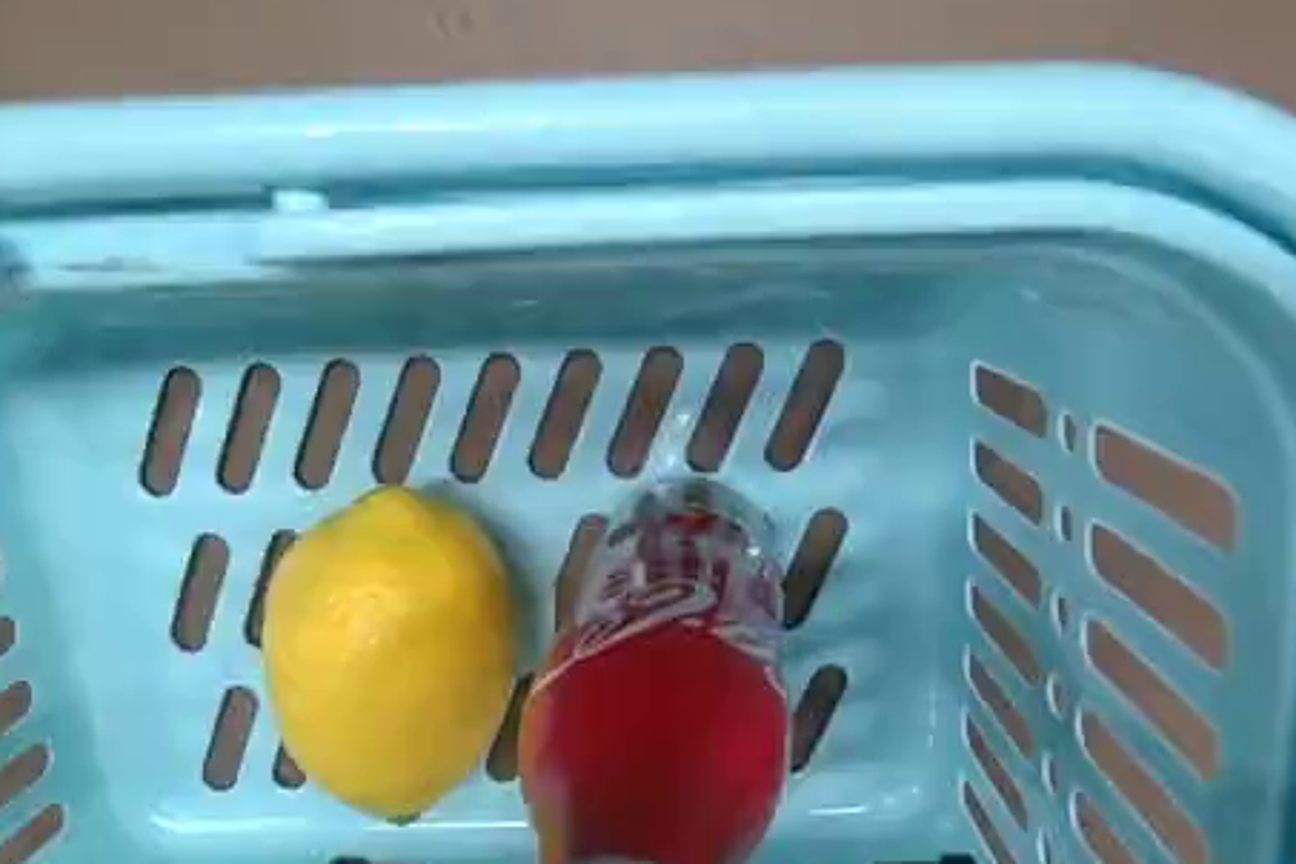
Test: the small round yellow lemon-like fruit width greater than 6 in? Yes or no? No.
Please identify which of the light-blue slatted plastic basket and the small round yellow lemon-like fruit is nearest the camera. The light-blue slatted plastic basket, it seems.
